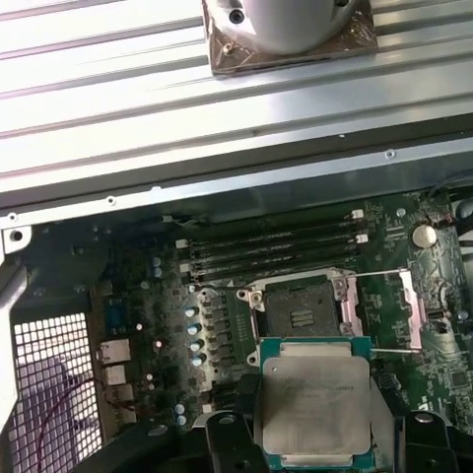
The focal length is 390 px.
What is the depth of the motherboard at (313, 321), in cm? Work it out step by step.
Actual size: about 30.0 cm
Opposite edges: (109, 336), (468, 310)
Size in the image = sqrt((468 - 109)^2 + (336 - 310)^2) = 360 px
Depth = focal length * actual size / size in the image = 390 * 30.0 / 360 = 32.5 cm
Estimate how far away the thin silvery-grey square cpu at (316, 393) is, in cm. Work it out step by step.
Actual size: about 3.8 cm
Opposite edges: (316, 357), (316, 454)
Size in the image = 454 - 357 = 97 px
Depth = focal length * actual size / size in the image = 390 * 3.8 / 97 = 15.3 cm
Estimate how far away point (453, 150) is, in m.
0.19
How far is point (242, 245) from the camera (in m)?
0.34
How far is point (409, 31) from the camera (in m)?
0.37
